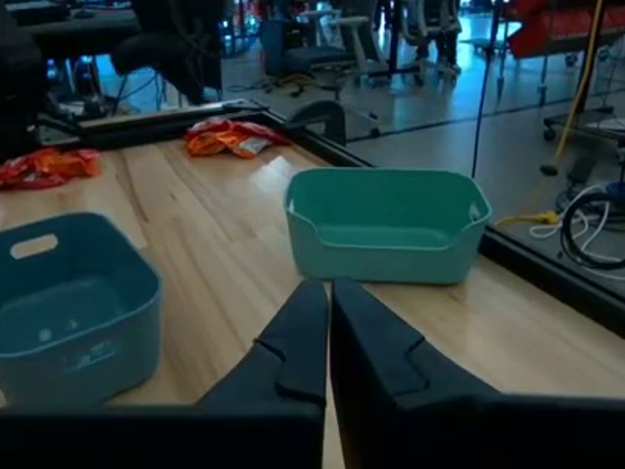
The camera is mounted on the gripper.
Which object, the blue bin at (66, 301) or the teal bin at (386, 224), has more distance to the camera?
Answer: Probably the teal bin.
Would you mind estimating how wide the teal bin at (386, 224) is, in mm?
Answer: Around 138mm, I'd say.
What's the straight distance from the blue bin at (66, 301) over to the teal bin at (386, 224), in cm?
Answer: Close to 28.0cm.
